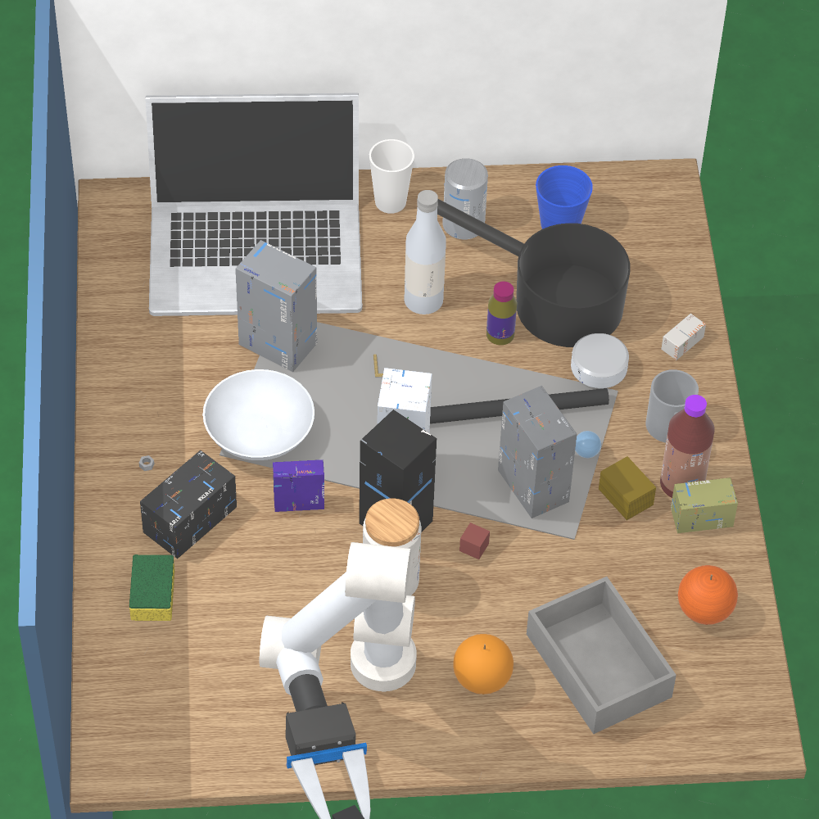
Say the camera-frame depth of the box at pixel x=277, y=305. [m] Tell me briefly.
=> 3.90 m from the camera.
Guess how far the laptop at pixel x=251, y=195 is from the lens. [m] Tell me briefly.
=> Somewhere near 4.18 m.
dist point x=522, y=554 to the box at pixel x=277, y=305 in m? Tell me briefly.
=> Somewhere around 0.51 m.
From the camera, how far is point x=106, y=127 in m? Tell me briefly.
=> Depth: 4.15 m.
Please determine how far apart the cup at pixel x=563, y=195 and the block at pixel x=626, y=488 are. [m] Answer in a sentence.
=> They're about 0.58 m apart.
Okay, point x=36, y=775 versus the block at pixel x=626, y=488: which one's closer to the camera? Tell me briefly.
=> Going with the block at pixel x=626, y=488.
